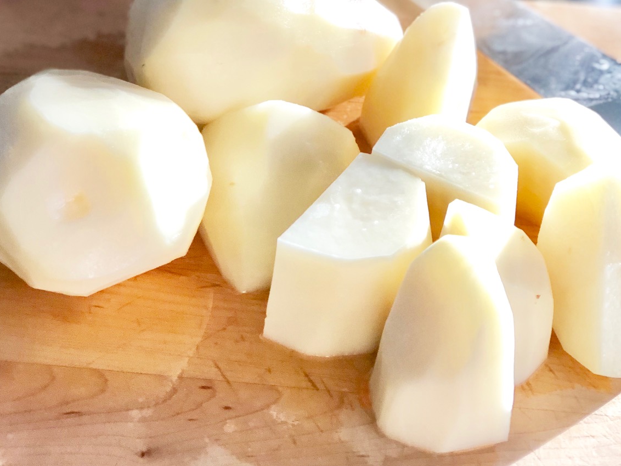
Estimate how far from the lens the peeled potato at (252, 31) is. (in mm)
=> 533 mm or so.
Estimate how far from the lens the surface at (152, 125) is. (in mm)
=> 506 mm or so.
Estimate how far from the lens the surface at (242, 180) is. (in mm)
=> 515 mm or so.
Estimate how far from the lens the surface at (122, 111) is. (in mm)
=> 508 mm or so.
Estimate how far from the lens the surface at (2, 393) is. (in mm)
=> 489 mm or so.
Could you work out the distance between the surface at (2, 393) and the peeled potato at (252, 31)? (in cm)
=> Around 14.5 cm, point to point.
